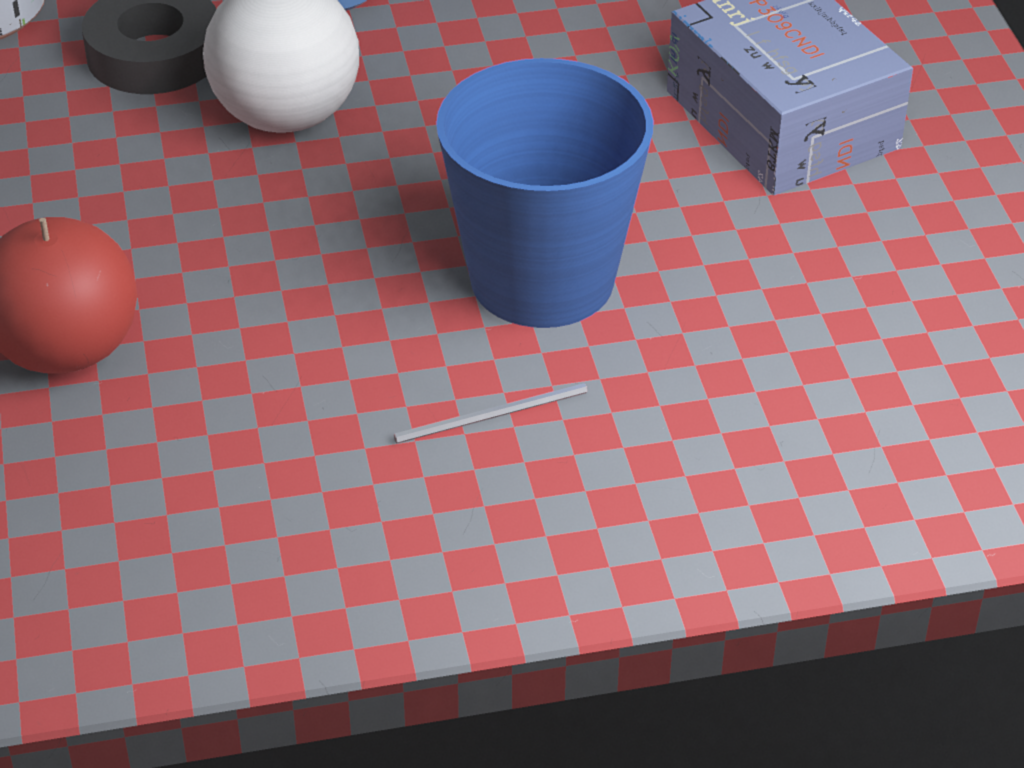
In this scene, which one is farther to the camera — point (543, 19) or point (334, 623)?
point (543, 19)

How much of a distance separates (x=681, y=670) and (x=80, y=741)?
22.5 cm

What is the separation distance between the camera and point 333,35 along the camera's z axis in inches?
40.59

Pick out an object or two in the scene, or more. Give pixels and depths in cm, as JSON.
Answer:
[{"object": "ball", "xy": [281, 61], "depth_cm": 102.1}, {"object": "box", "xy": [788, 86], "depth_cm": 102.0}]

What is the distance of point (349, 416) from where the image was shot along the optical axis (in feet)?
3.068

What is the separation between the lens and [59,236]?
92.3 centimetres

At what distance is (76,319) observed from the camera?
915 mm

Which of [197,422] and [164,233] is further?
[164,233]

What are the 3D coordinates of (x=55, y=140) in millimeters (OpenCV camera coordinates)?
(-213, -114, 1067)

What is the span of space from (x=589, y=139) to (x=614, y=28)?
16.9 centimetres

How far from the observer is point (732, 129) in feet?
3.444

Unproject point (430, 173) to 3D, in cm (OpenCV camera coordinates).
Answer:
(-3.7, -9.7, 105.0)

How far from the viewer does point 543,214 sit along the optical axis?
3.006 ft

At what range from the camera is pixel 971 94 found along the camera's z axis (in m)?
1.094

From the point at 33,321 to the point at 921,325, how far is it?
372 mm

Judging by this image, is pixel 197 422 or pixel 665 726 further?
pixel 665 726

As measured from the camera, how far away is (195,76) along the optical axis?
1.097m

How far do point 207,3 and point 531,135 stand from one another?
0.217 metres
